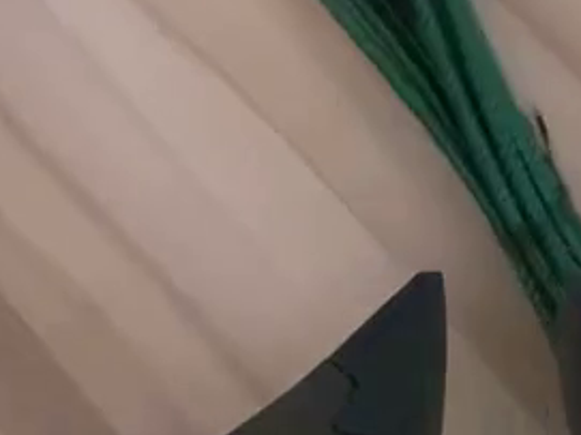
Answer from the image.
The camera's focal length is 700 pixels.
Please give distance of point 333,258 from point 335,326. (Unit: cm) Answer in a sentence. -> The segment joining point 333,258 and point 335,326 has a length of 1.4 centimeters.
Please give distance of point 290,236 from point 425,65. (Unit: cm) Answer in a sentence. -> The segment joining point 290,236 and point 425,65 has a length of 4.4 centimeters.
Please give distance of point 84,341 from point 65,273. (Unit: cm) Answer in a sentence. -> The segment joining point 84,341 and point 65,273 has a length of 1.5 centimeters.
depth of point 333,258
(Unit: cm) Answer in a sentence. -> The depth of point 333,258 is 14.3 centimeters.
is point 341,215 further away than 20 centimeters from cam -> Nope
